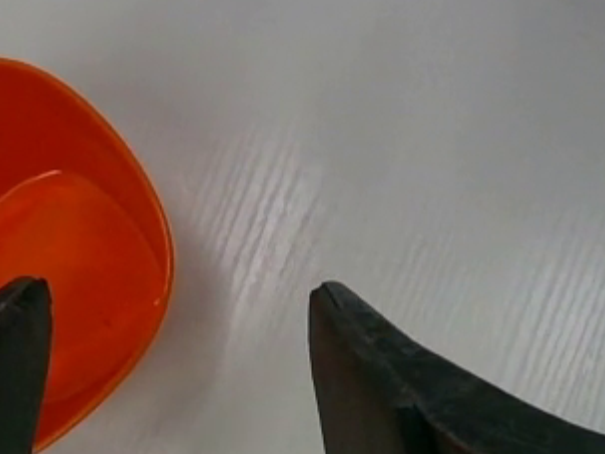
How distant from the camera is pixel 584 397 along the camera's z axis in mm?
271

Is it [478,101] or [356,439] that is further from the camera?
[478,101]

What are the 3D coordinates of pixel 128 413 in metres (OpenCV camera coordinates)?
(-0.062, 0.066, 0.272)

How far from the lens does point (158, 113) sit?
0.291 m

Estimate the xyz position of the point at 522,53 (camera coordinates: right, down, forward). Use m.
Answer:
(0.079, -0.063, 0.292)

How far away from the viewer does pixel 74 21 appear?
11.74 inches

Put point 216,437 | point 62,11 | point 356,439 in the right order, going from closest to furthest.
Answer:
point 356,439, point 216,437, point 62,11

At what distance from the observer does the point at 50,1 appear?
0.300 m

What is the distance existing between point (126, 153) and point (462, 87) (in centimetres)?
13.5

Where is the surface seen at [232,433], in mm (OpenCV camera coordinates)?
(-25, 71, 271)

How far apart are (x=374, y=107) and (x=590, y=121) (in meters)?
0.075

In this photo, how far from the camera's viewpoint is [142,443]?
0.270 meters

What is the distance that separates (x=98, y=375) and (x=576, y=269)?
0.556ft

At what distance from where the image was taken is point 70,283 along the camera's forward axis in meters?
0.280

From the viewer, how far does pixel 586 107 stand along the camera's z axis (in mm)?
289

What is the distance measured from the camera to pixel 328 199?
28.4 cm

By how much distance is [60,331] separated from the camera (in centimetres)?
27.8

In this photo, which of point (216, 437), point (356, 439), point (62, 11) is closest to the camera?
point (356, 439)

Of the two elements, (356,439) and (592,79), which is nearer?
(356,439)

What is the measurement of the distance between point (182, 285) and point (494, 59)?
0.458 ft

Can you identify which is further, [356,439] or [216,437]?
[216,437]

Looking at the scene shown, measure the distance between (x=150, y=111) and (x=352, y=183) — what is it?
0.080 m

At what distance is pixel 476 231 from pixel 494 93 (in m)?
0.051
